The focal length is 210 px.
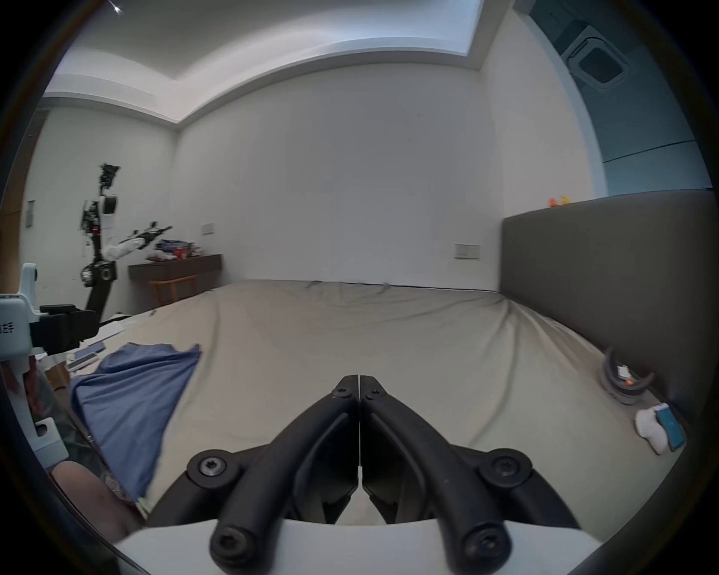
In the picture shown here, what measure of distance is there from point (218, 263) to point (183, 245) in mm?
373

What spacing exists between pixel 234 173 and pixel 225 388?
1.810m

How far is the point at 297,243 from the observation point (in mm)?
1483

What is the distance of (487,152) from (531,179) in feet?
1.507

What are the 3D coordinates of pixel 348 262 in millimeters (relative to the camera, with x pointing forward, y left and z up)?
(1441, 75, 176)

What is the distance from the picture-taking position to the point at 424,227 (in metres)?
1.303

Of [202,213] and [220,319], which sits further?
[202,213]

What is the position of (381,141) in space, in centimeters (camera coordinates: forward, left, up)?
(123.1, -15.1, 100.5)

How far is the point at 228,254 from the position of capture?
1621mm

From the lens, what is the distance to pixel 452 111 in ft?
3.533

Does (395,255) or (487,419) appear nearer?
(487,419)

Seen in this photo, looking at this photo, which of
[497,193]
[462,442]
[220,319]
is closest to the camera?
[462,442]

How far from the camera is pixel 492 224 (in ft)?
3.938

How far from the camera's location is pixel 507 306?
904 mm

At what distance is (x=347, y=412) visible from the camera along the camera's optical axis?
0.079 m

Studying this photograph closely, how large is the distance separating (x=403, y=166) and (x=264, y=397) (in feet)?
4.703

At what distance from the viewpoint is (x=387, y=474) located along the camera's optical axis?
6.3 cm

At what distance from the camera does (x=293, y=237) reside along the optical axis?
1.480 metres

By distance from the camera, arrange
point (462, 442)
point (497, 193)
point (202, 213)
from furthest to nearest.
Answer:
point (202, 213)
point (497, 193)
point (462, 442)

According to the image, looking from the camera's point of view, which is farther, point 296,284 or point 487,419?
point 296,284

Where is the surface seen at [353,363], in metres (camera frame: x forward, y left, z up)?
(0.494, 0.015, -0.183)

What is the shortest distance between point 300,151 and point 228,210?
0.804 metres

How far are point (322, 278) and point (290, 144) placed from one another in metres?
1.081
